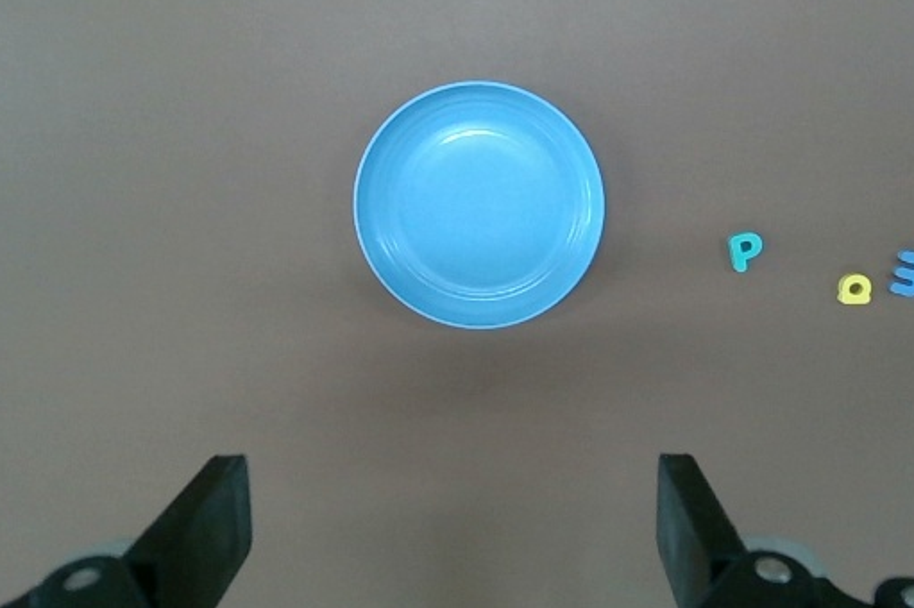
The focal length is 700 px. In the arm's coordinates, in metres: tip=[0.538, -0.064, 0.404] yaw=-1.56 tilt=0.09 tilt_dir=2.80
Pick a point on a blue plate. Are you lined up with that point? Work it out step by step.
Blue plate: pixel (480, 192)
Spot straight below the gripper: (502, 197)
Offset right in the image ≈ -0.018 m
Offset up in the image ≈ 0.004 m
Image right, in the arm's axes = (cos(yaw), sin(yaw)) = (cos(-1.56), sin(-1.56)) = (0.011, -1.000)
Image up, in the arm's axes = (-sin(yaw), cos(yaw)) = (1.000, 0.011)
Move = offset right × image right + offset up × image up = -0.018 × (0.011, -1.000) + 0.004 × (1.000, 0.011) = (0.004, 0.018) m
New position = tip + move = (0.538, -0.064) + (0.004, 0.018) = (0.542, -0.046) m
Distance to move = √(0.004² + 0.018²) = 0.018 m
Lined up (within 0.02 m)? 0.018 < 0.02, so yes
